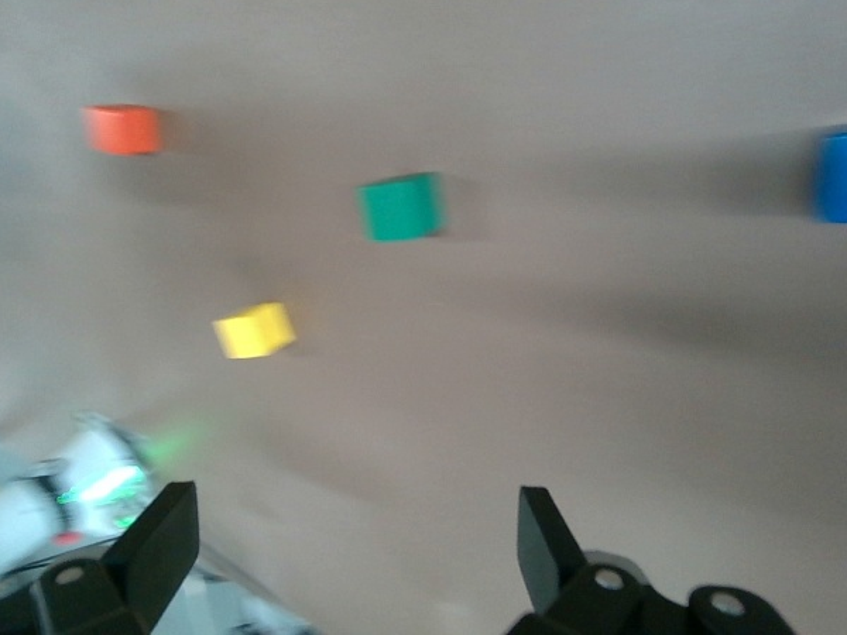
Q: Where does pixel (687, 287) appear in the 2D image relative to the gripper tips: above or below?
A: above
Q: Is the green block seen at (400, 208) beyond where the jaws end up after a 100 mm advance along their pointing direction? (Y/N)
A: Y
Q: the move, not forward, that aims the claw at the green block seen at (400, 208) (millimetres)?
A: right: 15 mm; up: 101 mm
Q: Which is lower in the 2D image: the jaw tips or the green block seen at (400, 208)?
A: the jaw tips
